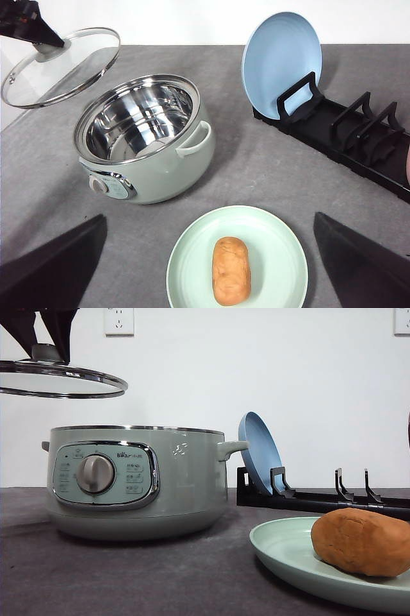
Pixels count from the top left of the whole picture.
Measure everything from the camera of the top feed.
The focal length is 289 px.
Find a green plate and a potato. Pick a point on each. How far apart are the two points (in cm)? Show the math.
Green plate: at (191, 257), depth ≈ 45.4 cm
Potato: at (232, 269), depth ≈ 38.3 cm
Offset in the image plane ≈ 5.8 cm
Depth offset = 45.4 - 38.3 = 7.1 cm
Total distance = √(offset in the image plane² + depth offset²) = √(5.8² + 7.1²) = 9.2 cm
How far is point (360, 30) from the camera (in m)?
0.721
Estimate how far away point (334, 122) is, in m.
0.485
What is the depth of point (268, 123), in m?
0.624
